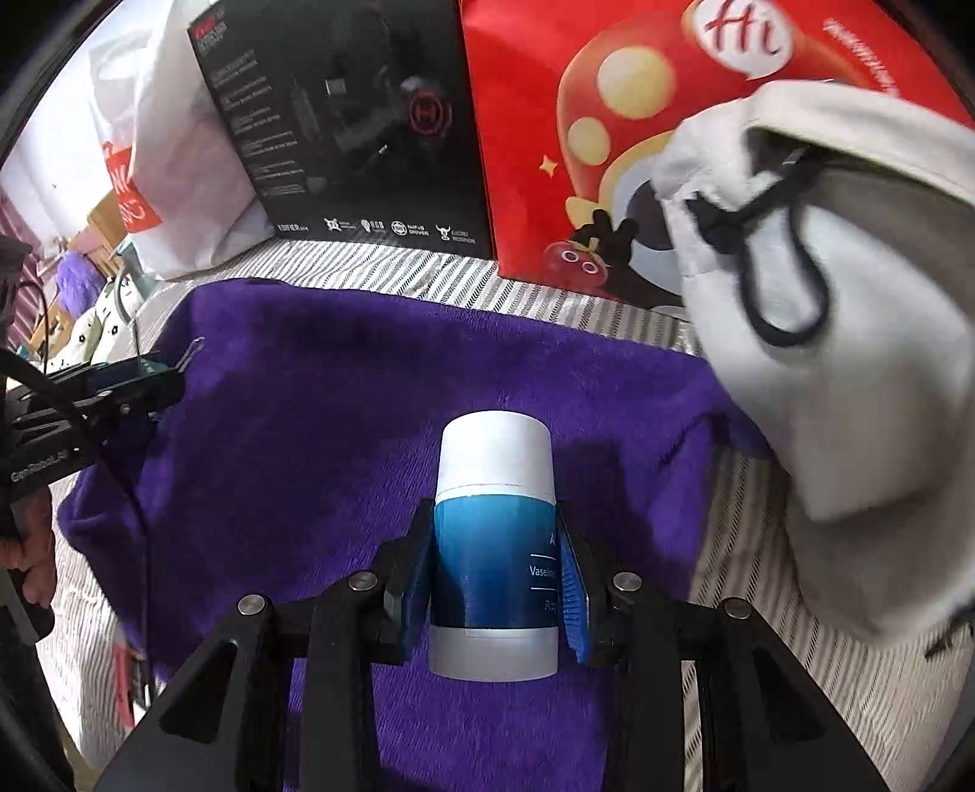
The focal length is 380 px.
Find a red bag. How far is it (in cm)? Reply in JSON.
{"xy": [609, 122], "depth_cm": 10.1}
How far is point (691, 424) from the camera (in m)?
0.117
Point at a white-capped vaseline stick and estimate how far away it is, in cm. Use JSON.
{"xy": [494, 549], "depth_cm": 8.8}
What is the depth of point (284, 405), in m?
0.177
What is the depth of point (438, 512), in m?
0.100
